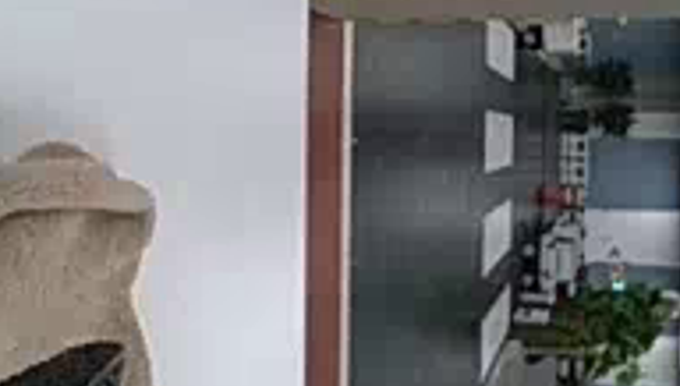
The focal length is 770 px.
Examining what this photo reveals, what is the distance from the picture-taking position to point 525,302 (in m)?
9.500

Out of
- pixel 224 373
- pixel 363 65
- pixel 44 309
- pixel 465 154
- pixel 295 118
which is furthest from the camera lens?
pixel 465 154

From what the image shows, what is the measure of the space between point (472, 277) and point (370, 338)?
2.817 metres

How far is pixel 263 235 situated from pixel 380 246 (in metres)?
3.244

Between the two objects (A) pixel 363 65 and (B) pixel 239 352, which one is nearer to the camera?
(B) pixel 239 352

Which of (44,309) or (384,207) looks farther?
(384,207)

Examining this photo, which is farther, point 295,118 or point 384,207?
point 384,207

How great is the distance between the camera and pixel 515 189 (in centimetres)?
857.7

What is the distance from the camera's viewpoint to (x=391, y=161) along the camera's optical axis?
154.00 inches

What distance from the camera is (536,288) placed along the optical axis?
955.8cm

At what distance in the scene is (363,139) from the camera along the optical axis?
3.435m

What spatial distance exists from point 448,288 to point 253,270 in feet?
16.238

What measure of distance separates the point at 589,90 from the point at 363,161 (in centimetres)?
1071.4

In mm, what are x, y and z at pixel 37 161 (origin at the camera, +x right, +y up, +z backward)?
(-116, 13, -313)

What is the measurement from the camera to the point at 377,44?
140.88 inches

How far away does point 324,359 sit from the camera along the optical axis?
307.4 centimetres

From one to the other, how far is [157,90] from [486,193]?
655.9 cm

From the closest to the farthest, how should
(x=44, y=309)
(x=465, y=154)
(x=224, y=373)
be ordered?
(x=44, y=309)
(x=224, y=373)
(x=465, y=154)

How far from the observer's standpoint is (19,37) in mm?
328

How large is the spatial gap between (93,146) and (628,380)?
30.663 ft

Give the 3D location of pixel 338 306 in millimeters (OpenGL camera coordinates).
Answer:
(5, -461, -3201)

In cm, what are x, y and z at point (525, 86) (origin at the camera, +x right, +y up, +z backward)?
(229.0, 130.2, -915.9)

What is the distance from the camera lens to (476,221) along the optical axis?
20.828 feet
